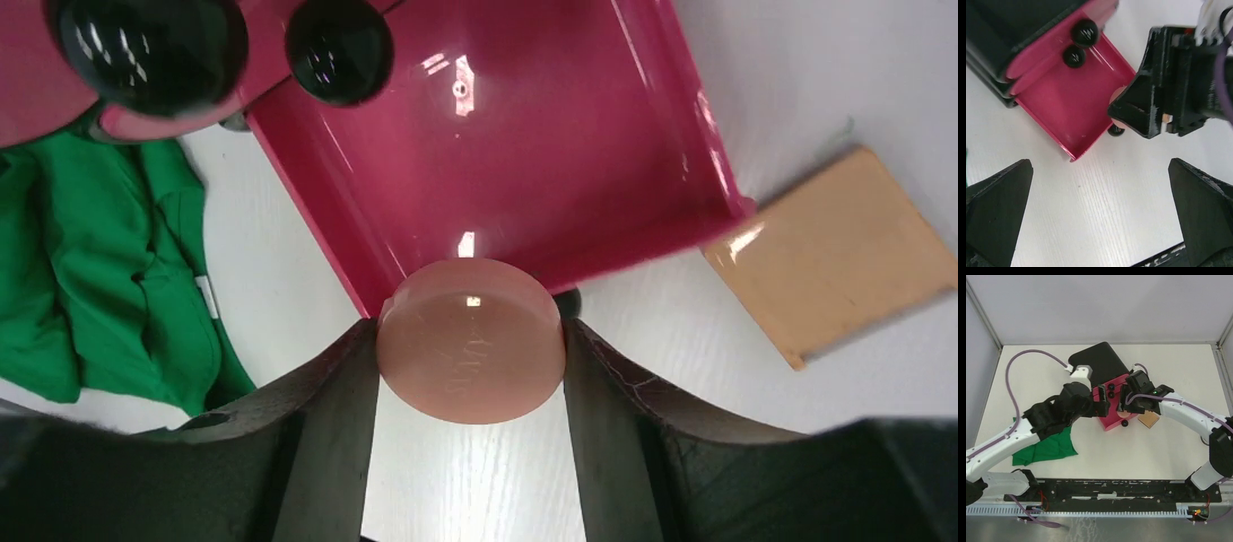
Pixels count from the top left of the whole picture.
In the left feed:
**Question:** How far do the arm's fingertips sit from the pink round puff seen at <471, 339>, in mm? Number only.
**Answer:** 16

